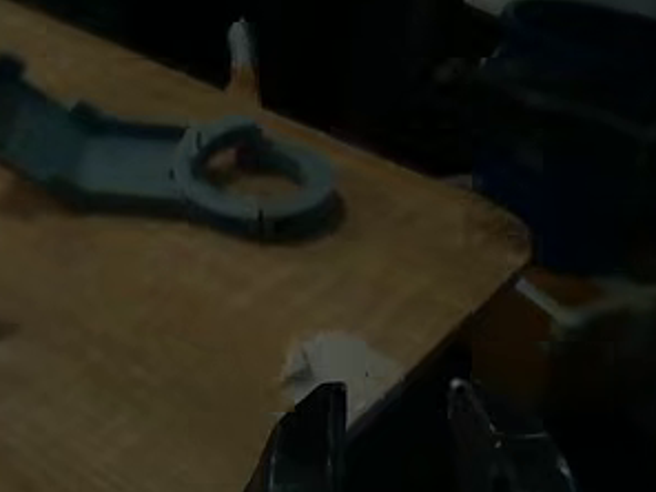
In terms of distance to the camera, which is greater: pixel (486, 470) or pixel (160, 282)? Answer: Pixel (160, 282)
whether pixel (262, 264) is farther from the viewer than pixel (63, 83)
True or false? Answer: False
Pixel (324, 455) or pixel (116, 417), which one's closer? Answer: Pixel (324, 455)
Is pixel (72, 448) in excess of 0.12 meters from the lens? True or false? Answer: True
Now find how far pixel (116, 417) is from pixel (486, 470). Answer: 0.159 meters
